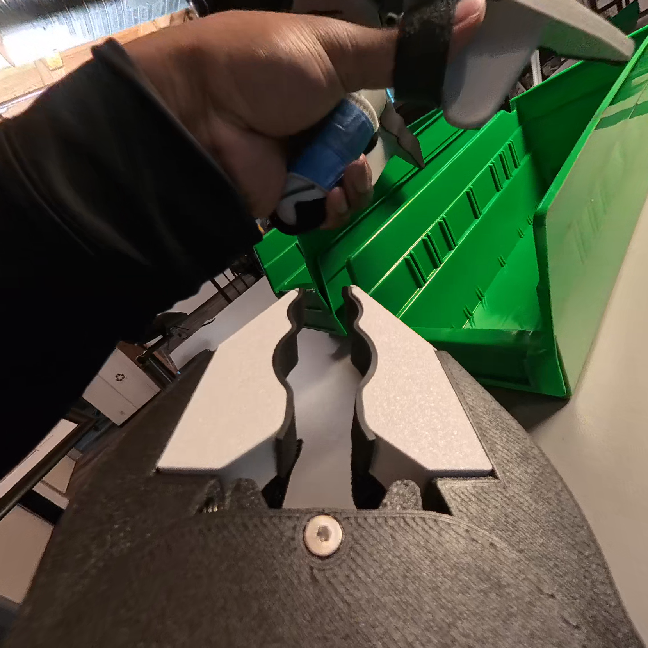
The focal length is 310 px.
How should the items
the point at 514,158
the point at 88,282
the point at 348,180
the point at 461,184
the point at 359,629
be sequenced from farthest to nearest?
the point at 514,158 → the point at 461,184 → the point at 348,180 → the point at 88,282 → the point at 359,629

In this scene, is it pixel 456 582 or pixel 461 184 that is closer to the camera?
pixel 456 582

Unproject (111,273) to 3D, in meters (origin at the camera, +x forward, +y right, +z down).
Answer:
(0.139, -0.094, -0.023)

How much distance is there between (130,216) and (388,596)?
151 millimetres

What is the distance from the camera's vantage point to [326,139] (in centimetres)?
15.2

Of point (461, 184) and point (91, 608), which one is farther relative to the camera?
point (461, 184)

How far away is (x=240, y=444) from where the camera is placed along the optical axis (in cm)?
6.8

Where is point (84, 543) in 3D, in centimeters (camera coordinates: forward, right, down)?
(5.3, -4.0, 3.6)

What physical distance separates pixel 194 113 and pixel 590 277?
0.195 meters

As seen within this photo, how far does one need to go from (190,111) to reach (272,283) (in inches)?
7.61

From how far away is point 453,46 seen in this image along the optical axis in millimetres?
131

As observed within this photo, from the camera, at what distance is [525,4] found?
0.408ft

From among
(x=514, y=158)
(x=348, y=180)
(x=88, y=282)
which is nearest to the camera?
(x=88, y=282)

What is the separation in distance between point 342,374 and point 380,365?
199mm

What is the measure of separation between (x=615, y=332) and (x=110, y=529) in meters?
0.228

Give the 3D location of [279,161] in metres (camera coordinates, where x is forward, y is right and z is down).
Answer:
(0.154, -0.022, -0.080)

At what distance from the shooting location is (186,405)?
77mm

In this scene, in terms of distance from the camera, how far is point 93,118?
11.9 cm

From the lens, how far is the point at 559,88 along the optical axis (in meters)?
0.274

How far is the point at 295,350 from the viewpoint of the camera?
0.115 m

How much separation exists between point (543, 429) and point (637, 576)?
0.059m

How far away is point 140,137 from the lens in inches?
4.86
